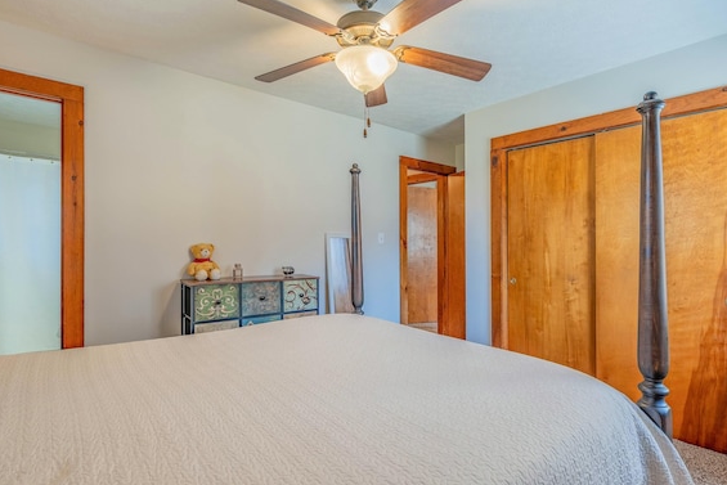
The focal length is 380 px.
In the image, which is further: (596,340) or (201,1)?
(596,340)

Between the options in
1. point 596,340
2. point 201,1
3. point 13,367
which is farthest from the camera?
point 596,340

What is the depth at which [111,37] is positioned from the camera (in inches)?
87.4

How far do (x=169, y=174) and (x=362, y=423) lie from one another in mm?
2363

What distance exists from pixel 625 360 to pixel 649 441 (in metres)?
1.87

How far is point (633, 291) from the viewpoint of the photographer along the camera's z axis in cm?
251

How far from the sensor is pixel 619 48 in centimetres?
232

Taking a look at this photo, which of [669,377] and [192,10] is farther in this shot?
[669,377]

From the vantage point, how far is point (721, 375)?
7.05 feet

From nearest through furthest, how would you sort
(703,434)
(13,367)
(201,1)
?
(13,367), (201,1), (703,434)

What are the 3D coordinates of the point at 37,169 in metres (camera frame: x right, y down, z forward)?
(-2.57, -0.58, 3.01)

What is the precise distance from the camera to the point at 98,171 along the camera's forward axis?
2.36 metres

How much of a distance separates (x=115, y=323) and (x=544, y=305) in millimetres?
3067

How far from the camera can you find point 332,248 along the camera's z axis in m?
3.41

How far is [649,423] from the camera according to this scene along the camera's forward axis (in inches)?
42.7

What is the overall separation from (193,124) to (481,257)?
2.58 metres

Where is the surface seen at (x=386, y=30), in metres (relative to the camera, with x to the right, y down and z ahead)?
(0.10, -0.95, 1.69)

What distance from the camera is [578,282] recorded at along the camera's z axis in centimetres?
281

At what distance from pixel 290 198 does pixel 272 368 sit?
209 cm

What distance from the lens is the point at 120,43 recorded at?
2281 millimetres

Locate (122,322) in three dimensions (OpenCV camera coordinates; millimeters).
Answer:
(-1539, 511, 2428)

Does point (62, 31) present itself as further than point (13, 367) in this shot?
Yes

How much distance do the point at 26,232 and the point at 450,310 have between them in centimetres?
397
